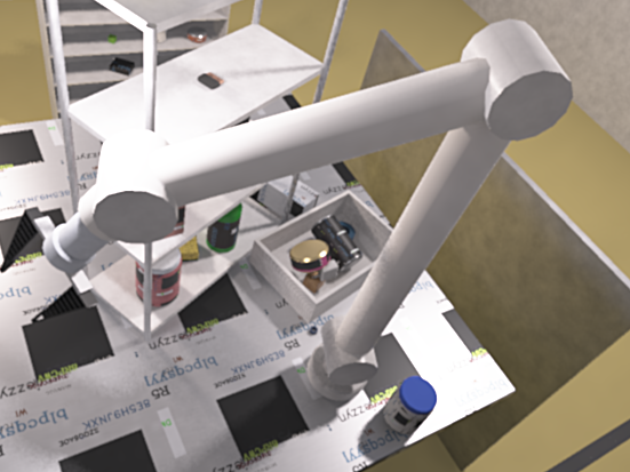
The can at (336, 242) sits 1.28 m from the camera.
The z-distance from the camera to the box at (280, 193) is 1.36 m.
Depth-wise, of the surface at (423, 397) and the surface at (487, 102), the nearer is the surface at (487, 102).
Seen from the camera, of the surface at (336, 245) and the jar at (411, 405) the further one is the surface at (336, 245).
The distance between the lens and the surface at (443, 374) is 1.20 m.
